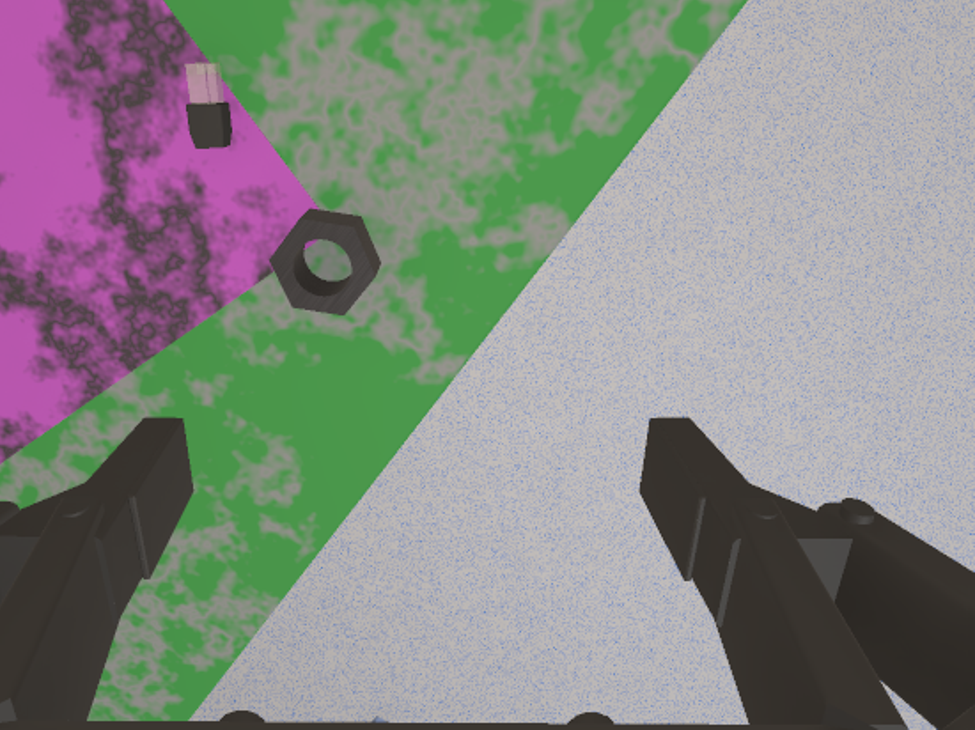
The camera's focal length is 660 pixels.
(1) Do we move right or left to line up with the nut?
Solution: left
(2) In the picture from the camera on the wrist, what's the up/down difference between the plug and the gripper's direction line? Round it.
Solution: up by 6 centimeters
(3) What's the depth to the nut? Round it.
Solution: approximately 28 centimeters
